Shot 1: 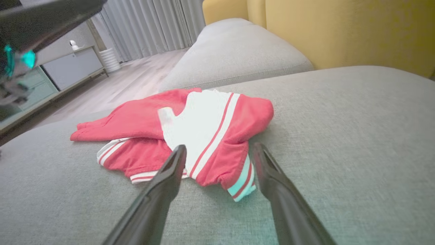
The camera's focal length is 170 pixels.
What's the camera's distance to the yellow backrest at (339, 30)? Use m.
The depth is 0.4 m.
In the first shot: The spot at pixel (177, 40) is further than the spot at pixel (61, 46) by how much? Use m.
Something like 1.2 m.
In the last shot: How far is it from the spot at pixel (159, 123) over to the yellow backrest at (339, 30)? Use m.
It comes to 0.5 m.
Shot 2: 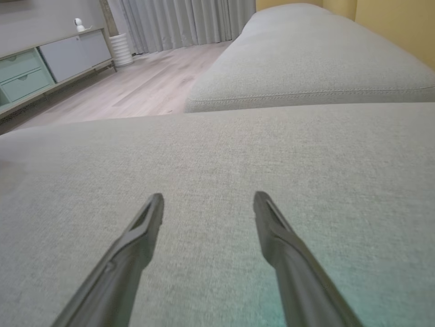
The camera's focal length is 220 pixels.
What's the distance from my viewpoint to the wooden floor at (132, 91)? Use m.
Looks like 2.0 m.
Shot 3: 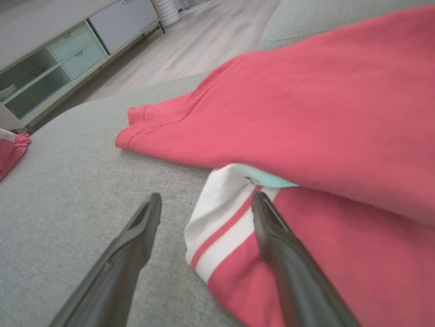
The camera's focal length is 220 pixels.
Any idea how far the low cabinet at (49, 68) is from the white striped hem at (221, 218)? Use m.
It's about 2.2 m.
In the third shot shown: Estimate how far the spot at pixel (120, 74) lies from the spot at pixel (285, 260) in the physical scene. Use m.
Straight line: 2.4 m.
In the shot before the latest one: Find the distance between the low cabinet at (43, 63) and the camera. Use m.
The depth is 1.9 m.
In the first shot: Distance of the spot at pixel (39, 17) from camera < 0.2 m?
yes
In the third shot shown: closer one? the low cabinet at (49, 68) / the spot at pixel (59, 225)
The spot at pixel (59, 225), by the look of it.
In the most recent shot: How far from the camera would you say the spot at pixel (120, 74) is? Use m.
2.1 m from the camera.
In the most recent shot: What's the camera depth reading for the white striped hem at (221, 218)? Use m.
I'd say 0.1 m.
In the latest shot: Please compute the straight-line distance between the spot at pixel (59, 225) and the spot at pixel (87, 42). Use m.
approx 2.3 m
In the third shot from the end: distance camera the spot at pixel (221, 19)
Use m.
It's about 2.4 m away.
